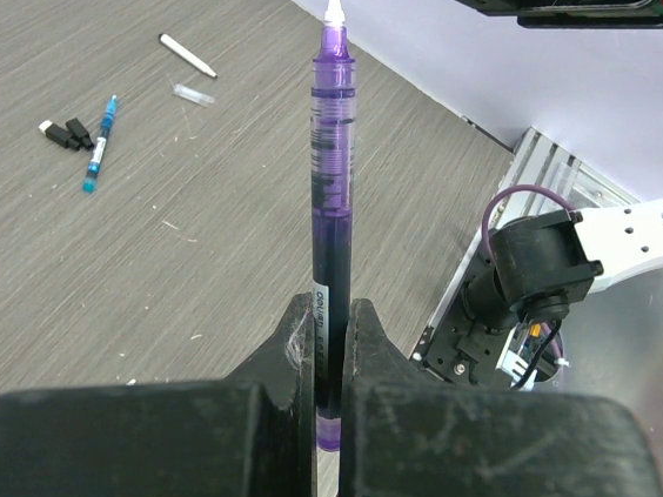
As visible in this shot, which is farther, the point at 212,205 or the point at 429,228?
the point at 429,228

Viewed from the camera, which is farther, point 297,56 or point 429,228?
point 297,56

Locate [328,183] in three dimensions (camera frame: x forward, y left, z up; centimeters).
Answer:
(10.0, 0.1, 1.4)

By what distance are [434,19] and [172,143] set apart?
394 mm

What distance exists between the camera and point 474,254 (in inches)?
21.12

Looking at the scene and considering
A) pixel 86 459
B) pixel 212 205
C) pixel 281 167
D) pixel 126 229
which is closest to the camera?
pixel 86 459

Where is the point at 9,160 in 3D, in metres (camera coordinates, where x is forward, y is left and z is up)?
(0.429, 0.301, 0.083)

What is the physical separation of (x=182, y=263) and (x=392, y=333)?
21.4 cm

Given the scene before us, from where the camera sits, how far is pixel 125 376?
376mm

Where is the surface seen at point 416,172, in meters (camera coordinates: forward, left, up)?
(0.568, -0.105, 0.094)

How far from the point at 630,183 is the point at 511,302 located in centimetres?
40.6

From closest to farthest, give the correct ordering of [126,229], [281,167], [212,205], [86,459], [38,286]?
[86,459]
[38,286]
[126,229]
[212,205]
[281,167]

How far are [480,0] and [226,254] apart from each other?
0.371 m

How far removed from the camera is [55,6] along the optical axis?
0.524 metres

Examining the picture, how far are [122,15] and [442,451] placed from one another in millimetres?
641

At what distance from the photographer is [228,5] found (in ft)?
1.986

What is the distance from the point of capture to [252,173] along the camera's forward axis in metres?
0.499

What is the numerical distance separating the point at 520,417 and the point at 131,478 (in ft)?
0.102

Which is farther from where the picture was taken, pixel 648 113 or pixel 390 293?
pixel 648 113

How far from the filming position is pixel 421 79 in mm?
700

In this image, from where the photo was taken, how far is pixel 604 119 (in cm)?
60.7

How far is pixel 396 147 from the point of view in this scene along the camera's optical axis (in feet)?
1.893

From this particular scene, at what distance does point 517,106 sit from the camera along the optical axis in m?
0.655
